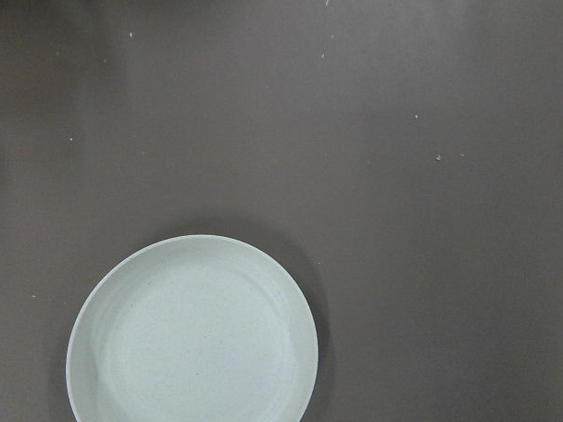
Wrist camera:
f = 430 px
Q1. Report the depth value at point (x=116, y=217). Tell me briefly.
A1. The z-distance from the camera to point (x=116, y=217) is 14.1 inches.

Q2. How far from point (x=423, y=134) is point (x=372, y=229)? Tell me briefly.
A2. Point (x=372, y=229) and point (x=423, y=134) are 4.4 inches apart.

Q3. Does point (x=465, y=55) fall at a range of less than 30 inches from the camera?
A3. Yes

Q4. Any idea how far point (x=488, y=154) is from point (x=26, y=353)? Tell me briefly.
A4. The actual distance between point (x=488, y=154) and point (x=26, y=353) is close to 18.1 inches.

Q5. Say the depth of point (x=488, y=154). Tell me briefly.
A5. Measured from the camera, point (x=488, y=154) is 17.6 inches away.

